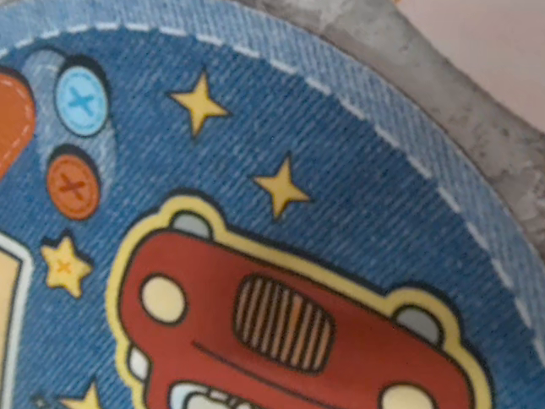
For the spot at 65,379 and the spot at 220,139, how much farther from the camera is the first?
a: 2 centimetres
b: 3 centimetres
b: 3 centimetres
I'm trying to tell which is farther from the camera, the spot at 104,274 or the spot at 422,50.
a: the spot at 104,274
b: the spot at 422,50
a: the spot at 104,274
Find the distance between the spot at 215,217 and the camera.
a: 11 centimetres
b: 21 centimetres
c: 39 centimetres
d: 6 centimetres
a: 11 centimetres
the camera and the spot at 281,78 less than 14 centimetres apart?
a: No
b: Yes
b: Yes
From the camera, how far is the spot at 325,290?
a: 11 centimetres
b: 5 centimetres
a: 11 centimetres
